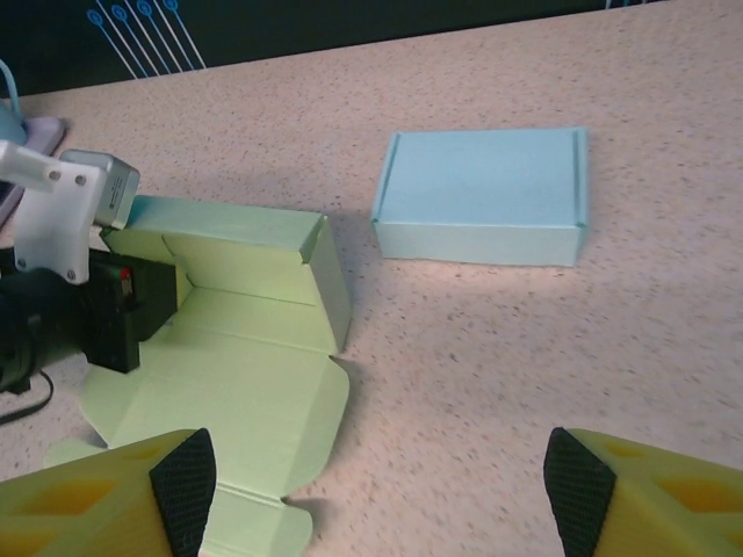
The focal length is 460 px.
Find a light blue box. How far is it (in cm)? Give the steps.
Position in the image: (483, 196)
Edges: (376, 196), (588, 196)
Span in pixels = 588 - 376 = 212 px
Physical span: about 15.3 cm
Depth = focal length * physical span / span in pixels = 460 * 15.3 / 212 = 33.2 cm
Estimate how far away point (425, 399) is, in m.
0.31
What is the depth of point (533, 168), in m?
0.34
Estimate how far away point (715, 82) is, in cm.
40.3
